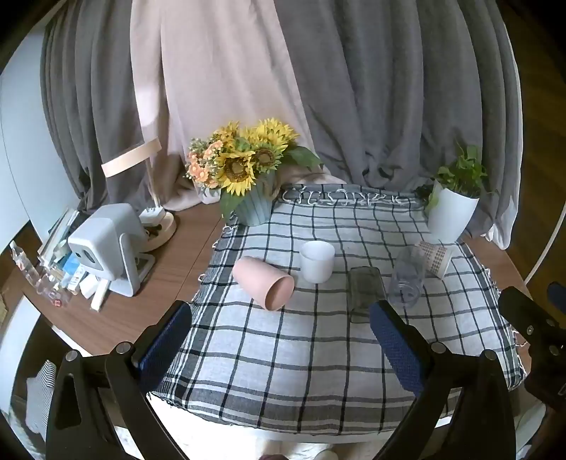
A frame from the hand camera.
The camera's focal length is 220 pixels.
What's the 3D distance the patterned paper cup seen at (435, 257) to the pink cup seen at (263, 282)?
Roughly 355 millimeters.

From where this photo was taken, how far away is the white cup seen at (317, 261)?
Its depth is about 378 millimeters.

closer one? the patterned paper cup seen at (435, 257) / the checked cloth seen at (283, 347)
The checked cloth is nearer.

Which one is more in the foreground, the pink cup seen at (263, 282) or the white plant pot seen at (451, 216)?
The pink cup, it seems.

From the camera's point of view, which is nearer: the sunflower pot seen at (253, 205) or the surface at (102, 240)?
That would be the surface at (102, 240).

how far away is the surface at (273, 347) from the camera in this shot
I'd estimate 325 millimeters.

How much distance separates the camera from the surface at (337, 332)?
Looks like 335 millimeters.

Please tell me the depth of the surface at (343, 70) as seen from the camera.
Maybe 382 millimeters.

